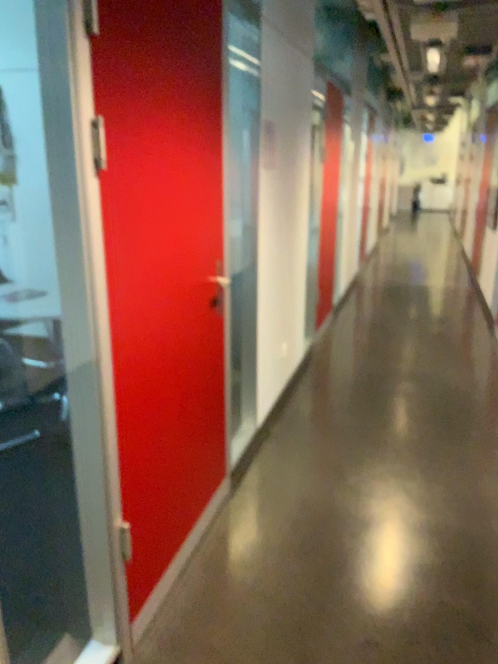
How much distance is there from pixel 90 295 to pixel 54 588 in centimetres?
133

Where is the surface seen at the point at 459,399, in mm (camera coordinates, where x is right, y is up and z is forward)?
(1386, -491, 3688)

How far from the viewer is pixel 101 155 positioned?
140 cm

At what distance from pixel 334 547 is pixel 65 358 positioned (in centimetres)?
143

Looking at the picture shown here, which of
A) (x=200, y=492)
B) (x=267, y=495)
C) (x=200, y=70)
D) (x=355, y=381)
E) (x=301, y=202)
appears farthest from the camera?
(x=355, y=381)

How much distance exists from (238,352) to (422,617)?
4.73 feet

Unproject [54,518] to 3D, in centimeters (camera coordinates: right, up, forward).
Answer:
(-87, -87, 252)

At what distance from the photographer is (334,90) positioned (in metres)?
4.80

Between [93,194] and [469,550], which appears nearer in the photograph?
[93,194]

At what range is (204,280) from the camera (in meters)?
2.16

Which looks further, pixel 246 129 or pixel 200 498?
pixel 246 129

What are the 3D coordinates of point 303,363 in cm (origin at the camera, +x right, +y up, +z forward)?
(41, -28, 412)

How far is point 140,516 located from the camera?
1773 millimetres

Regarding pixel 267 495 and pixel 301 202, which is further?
pixel 301 202

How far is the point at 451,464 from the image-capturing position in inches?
115

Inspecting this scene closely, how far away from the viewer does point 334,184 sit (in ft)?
16.2

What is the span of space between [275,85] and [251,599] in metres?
2.48

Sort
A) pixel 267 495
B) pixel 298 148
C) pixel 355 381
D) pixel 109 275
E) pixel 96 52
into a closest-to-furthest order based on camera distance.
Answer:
pixel 96 52, pixel 109 275, pixel 267 495, pixel 298 148, pixel 355 381

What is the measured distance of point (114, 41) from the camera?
1.39 m

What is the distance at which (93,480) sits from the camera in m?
1.58

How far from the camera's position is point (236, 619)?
1.90 meters

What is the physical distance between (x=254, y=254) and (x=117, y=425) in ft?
5.08

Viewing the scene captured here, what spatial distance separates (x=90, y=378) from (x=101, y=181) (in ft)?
1.67
